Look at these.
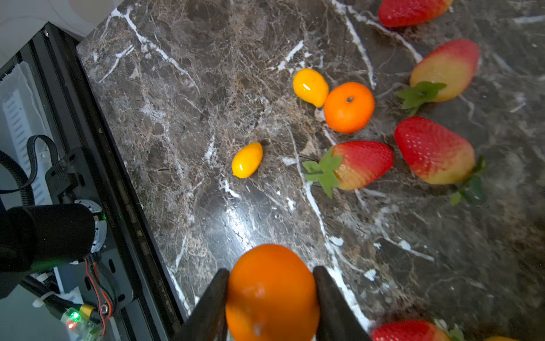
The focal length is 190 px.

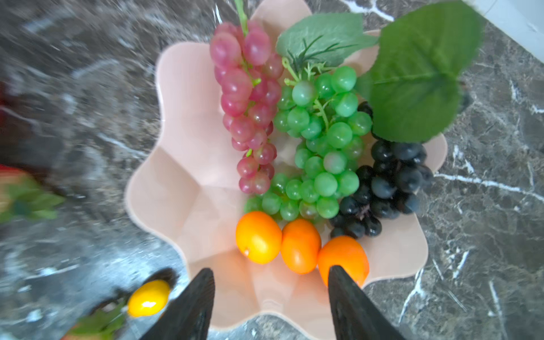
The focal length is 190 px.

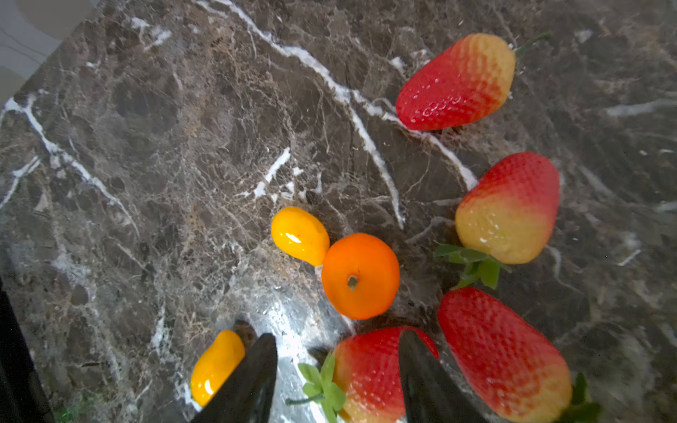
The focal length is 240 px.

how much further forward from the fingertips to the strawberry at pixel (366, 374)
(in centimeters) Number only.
0.7

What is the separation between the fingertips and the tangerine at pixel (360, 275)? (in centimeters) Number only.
3.3

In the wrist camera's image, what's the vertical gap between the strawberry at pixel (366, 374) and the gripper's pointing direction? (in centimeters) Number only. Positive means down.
+3.1

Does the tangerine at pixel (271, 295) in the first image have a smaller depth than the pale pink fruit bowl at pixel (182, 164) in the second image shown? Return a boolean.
True

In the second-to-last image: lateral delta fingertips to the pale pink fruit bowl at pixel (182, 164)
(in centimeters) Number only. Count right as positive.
-7.3

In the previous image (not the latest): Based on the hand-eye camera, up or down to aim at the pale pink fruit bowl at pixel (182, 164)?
up

